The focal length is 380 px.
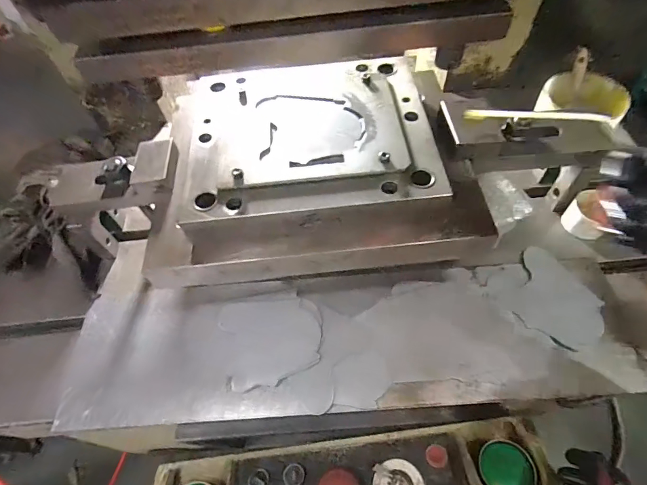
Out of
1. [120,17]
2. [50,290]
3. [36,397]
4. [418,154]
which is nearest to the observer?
[120,17]

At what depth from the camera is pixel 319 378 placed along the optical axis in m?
0.523

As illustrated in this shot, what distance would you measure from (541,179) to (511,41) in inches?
12.13

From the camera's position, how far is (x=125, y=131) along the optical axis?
0.856m

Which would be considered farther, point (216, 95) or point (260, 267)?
point (216, 95)

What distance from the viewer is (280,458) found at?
0.563 m

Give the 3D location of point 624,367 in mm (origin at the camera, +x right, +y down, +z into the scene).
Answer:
(402, 167, 512)

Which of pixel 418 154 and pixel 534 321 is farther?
pixel 534 321

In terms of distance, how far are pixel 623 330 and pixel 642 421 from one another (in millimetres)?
1160

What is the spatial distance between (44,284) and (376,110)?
24.64 inches

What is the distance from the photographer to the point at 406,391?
51.1 centimetres

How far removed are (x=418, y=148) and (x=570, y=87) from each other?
1.425 ft

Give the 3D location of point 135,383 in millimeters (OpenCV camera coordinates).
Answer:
(-266, 200, 546)

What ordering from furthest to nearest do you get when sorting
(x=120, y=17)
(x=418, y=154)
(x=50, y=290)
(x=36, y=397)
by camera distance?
1. (x=50, y=290)
2. (x=36, y=397)
3. (x=418, y=154)
4. (x=120, y=17)

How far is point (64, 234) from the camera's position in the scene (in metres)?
0.635

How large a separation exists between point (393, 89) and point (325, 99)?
9.8 centimetres

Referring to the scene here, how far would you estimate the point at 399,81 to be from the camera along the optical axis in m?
0.558

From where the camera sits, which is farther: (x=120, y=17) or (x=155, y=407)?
(x=155, y=407)

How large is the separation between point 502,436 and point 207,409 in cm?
41.0

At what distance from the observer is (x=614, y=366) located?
51.3 centimetres

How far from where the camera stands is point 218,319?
1.914ft

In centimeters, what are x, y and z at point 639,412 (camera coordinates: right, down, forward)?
(111.8, 60.0, 135.9)

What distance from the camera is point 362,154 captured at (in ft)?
1.569
